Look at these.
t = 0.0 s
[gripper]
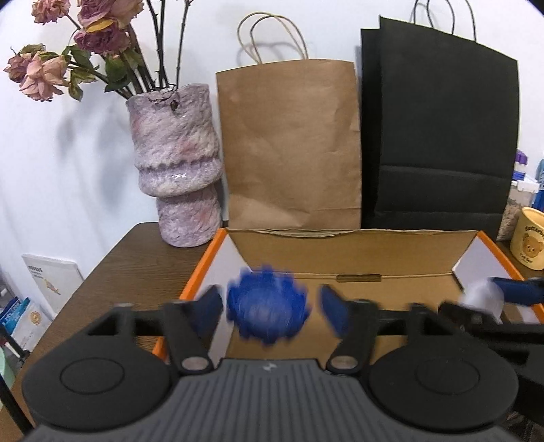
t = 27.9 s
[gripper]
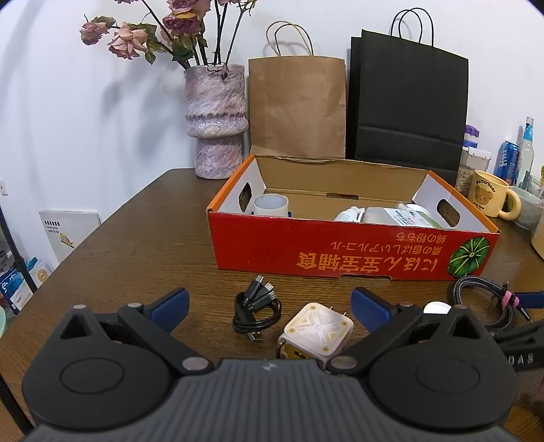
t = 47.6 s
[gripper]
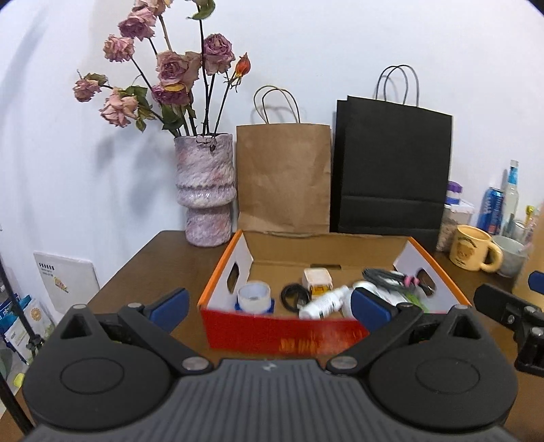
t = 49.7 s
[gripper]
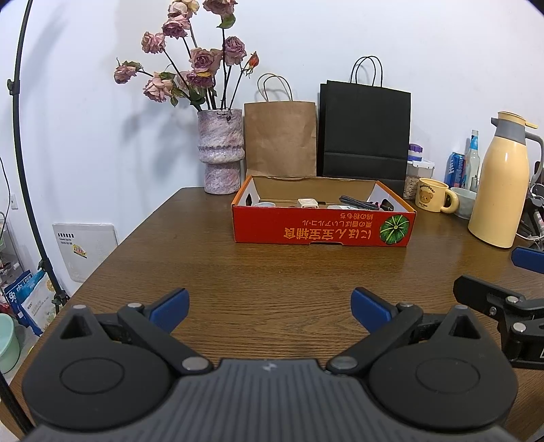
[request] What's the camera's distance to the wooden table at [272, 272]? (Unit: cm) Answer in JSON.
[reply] {"answer_cm": 37.1}
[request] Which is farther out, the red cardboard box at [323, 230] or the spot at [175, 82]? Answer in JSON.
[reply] {"answer": "spot at [175, 82]"}
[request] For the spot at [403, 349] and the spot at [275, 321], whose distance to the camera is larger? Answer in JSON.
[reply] {"answer": "spot at [275, 321]"}
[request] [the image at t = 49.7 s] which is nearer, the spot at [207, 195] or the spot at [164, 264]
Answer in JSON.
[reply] {"answer": "spot at [164, 264]"}
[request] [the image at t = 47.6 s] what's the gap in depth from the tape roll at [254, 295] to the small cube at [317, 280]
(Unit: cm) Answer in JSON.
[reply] {"answer_cm": 5.1}
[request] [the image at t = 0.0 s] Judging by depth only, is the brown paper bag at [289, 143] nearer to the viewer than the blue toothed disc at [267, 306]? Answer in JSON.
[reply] {"answer": false}
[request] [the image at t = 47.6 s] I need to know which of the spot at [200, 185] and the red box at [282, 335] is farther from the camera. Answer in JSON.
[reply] {"answer": "spot at [200, 185]"}
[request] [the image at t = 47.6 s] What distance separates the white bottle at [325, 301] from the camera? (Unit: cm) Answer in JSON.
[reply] {"answer_cm": 33.6}
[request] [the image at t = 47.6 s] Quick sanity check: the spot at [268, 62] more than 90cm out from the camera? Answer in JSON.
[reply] {"answer": false}
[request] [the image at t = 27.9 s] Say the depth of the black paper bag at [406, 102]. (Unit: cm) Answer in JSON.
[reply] {"answer_cm": 40.4}
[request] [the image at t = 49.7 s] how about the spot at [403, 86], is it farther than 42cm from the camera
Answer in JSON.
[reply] {"answer": true}
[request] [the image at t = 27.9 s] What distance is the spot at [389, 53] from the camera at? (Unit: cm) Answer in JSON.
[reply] {"answer_cm": 36.4}
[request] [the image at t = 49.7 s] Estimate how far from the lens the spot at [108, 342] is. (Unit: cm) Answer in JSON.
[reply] {"answer_cm": 5.9}
